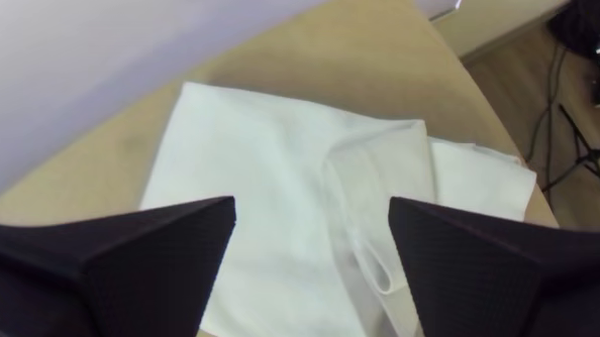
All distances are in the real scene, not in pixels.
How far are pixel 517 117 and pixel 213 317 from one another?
122.4 centimetres

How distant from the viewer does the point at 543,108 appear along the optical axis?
1060mm

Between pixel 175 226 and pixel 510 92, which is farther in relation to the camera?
pixel 510 92

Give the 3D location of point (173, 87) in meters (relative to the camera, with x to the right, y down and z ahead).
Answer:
(-0.127, -0.078, 0.324)

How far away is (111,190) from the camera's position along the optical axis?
0.31 m

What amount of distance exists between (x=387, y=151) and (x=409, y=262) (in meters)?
0.14

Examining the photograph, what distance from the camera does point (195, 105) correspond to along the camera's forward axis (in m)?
0.27

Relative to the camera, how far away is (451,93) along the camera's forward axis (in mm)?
278

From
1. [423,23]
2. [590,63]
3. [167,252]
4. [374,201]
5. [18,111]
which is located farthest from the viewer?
[590,63]

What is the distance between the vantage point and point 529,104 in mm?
1072

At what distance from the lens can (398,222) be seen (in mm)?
101

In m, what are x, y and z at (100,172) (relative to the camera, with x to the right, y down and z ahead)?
(-0.207, 0.010, 0.320)

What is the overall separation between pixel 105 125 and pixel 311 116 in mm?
232

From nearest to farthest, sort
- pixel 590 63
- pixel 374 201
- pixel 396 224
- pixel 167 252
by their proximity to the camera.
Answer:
pixel 167 252, pixel 396 224, pixel 374 201, pixel 590 63

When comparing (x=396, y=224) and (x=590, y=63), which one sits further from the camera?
(x=590, y=63)

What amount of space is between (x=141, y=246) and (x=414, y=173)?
0.19 metres

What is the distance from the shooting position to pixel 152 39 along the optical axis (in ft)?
1.33

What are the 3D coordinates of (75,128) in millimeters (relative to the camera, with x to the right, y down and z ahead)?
(-372, -52, 485)

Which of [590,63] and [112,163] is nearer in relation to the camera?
[112,163]

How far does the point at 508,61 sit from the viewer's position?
43.71 inches

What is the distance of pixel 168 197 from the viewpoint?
27.0cm

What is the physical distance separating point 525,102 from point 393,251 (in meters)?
1.20

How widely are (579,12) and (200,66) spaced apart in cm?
138.8
